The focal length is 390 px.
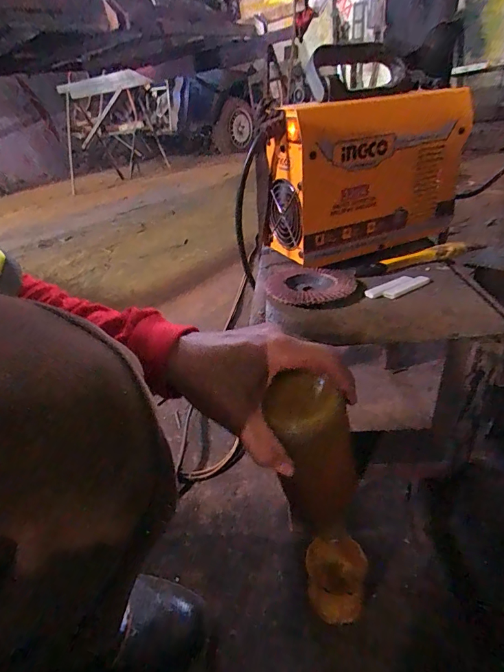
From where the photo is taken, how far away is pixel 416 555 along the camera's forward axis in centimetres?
46.4

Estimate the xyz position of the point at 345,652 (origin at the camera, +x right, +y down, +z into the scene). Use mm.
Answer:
(95, 321, 394)

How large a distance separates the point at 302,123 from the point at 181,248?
1.249 m

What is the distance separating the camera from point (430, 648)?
38.8cm

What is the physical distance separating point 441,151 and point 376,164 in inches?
4.18

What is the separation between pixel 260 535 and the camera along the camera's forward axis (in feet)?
1.667

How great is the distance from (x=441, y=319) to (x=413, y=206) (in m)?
0.223

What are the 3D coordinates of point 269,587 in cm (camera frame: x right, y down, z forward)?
(2.0, 29.4, 45.5)

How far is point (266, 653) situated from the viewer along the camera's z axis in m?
0.401

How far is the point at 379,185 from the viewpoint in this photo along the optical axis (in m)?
0.469

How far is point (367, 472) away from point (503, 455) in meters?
0.267

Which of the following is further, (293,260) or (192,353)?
(293,260)

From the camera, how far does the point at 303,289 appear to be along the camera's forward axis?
421 millimetres

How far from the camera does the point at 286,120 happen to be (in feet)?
1.386

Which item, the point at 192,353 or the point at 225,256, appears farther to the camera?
the point at 225,256

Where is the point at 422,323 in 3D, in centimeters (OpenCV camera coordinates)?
(15.5, -1.1, 35.5)

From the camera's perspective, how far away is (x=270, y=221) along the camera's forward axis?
534mm

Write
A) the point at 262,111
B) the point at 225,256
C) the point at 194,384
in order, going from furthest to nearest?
1. the point at 225,256
2. the point at 262,111
3. the point at 194,384

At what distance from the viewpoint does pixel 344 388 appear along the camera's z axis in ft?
0.931

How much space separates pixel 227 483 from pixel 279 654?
21.6 centimetres

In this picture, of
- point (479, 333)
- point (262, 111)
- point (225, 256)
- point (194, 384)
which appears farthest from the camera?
point (225, 256)

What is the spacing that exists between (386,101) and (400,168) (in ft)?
0.258

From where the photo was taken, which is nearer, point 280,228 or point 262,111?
point 262,111
